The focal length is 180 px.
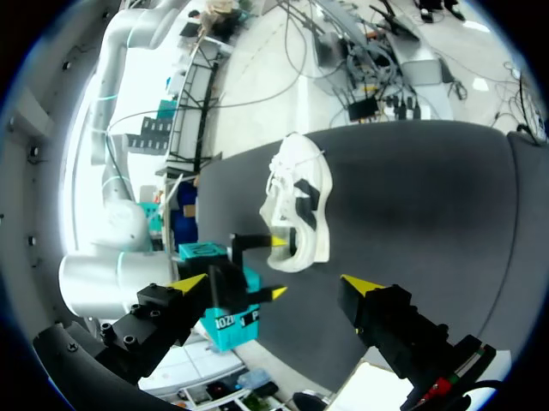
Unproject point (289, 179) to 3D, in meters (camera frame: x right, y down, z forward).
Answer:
(0.026, -0.056, 0.327)

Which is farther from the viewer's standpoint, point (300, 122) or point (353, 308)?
point (300, 122)

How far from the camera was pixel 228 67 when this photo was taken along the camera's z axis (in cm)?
252.0

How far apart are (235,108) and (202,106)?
49.20 inches

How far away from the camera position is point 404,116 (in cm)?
65.8

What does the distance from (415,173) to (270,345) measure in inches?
25.76

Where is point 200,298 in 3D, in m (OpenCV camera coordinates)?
(-0.043, 0.051, 0.090)

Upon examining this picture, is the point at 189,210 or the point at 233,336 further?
the point at 189,210

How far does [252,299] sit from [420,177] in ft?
1.15

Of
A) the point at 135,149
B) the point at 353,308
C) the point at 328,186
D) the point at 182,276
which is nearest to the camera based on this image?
the point at 353,308

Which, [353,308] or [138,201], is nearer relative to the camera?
[353,308]

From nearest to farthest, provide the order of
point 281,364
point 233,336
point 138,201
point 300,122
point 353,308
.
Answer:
point 353,308 < point 233,336 < point 300,122 < point 281,364 < point 138,201

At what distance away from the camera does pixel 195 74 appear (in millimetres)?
2676

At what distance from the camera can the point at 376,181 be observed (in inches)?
11.29

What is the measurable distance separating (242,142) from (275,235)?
6.257ft

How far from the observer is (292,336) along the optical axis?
43.6 cm

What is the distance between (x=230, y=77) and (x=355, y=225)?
10.659ft

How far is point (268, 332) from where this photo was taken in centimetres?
51.2

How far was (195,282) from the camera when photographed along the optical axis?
9.2 centimetres

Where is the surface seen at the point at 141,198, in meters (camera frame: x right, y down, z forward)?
(-2.218, -0.197, 2.401)

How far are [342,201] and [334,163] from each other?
81 mm

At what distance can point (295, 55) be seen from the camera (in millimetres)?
1377

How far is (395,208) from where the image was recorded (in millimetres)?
262
